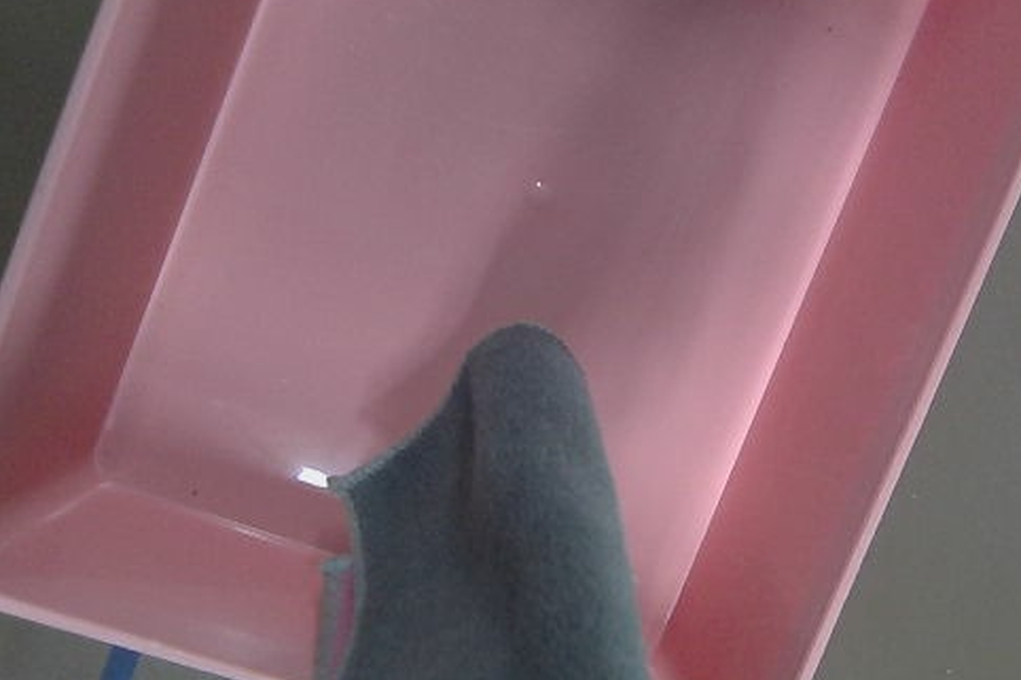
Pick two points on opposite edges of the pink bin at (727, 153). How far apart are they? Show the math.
Actual span: about 24.0 cm
Edges: (72, 89), (929, 398)
Apparent span = sqrt((929 - 72)^2 + (398 - 89)^2) = 911 px
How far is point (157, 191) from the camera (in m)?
0.306
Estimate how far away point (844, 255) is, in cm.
36.5
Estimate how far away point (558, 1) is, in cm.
34.8
